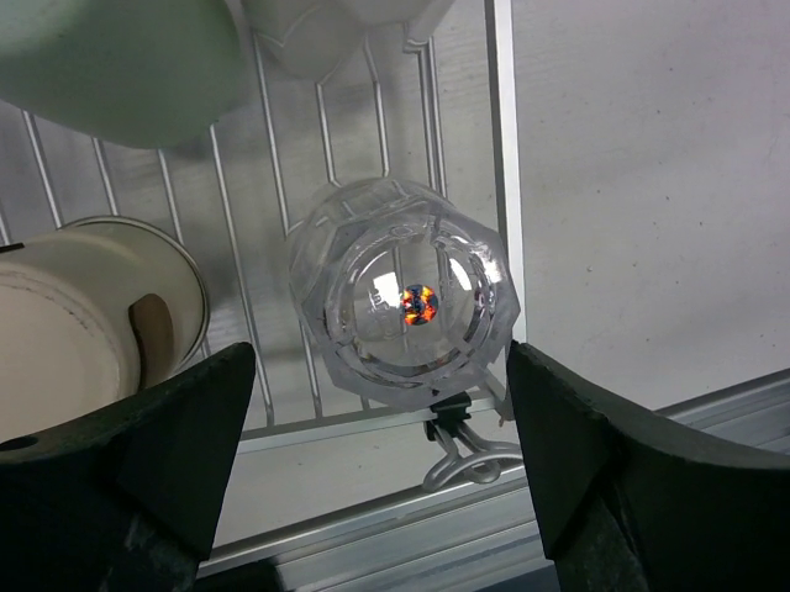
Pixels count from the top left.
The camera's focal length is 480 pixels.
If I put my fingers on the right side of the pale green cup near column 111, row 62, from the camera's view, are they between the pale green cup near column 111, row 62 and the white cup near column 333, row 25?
yes
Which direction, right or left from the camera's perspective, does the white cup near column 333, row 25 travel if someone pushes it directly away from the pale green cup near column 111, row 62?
right
